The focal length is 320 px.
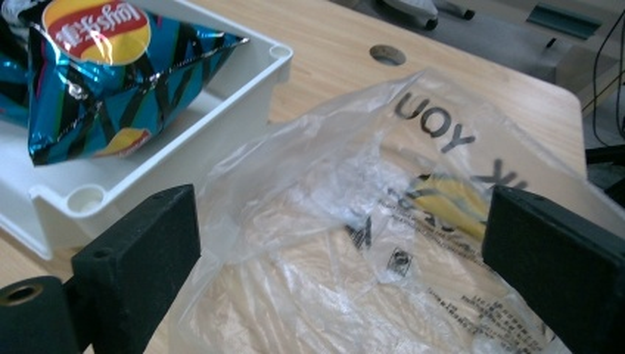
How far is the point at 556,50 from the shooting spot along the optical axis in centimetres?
181.3

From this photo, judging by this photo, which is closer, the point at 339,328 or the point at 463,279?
the point at 339,328

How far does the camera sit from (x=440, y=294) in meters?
0.23

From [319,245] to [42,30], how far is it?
0.22 m

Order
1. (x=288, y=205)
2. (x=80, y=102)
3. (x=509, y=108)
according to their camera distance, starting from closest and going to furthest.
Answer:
(x=80, y=102)
(x=288, y=205)
(x=509, y=108)

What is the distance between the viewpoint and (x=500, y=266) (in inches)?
3.49

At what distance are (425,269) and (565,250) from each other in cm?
18.2

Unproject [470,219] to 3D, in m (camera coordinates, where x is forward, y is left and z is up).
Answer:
(0.251, -0.125, -0.033)

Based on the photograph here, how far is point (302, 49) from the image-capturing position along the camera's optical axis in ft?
1.33

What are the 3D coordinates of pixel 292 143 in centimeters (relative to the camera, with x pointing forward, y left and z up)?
(22.2, 1.3, 2.3)

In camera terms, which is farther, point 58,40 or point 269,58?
point 269,58

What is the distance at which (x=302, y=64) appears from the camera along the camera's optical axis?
388 mm

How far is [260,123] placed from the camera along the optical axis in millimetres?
284

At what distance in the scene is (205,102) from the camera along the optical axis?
321 millimetres

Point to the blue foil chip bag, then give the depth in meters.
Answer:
(95, 81), 0.190 meters

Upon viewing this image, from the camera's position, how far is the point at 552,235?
0.07 metres

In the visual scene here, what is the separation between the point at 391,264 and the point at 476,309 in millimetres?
65

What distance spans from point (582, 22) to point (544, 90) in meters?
1.05
